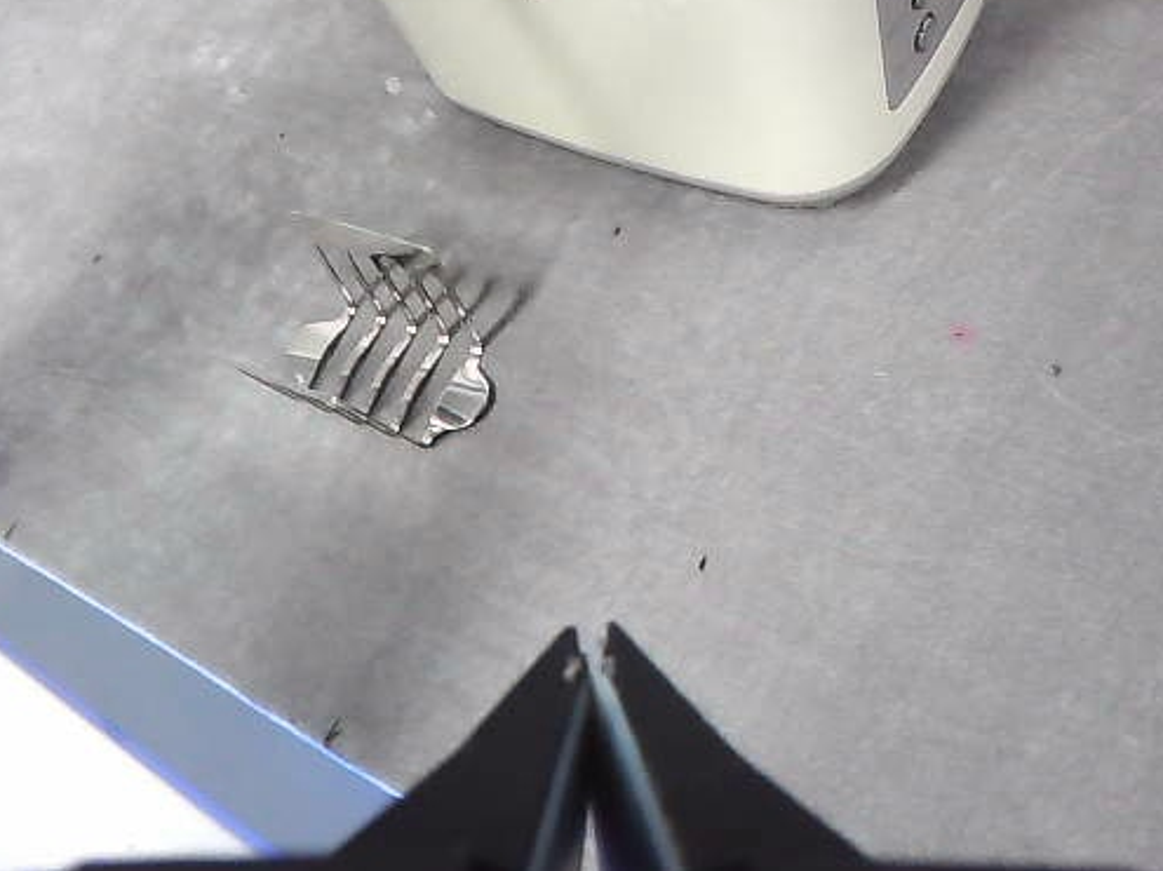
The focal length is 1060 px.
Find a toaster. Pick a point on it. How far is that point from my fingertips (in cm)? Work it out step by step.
Where the fingertips would meet: pixel (600, 703), depth ≈ 12.3 cm
Toaster: pixel (753, 43), depth ≈ 35.9 cm
Ahead = object depth − fingertip depth = 35.9 − 12.3 = 23.6 cm
Right of the fingertips ≈ 5.3 cm
Down from the fingertips ≈ -16.7 cm
Straight-line distance = √(ahead² + right² + down²) = √(23.6² + 5.3² + (-16.7)²) = 29.4 cm
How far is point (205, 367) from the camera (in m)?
0.53
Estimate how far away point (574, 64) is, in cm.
42.0
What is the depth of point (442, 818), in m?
0.08
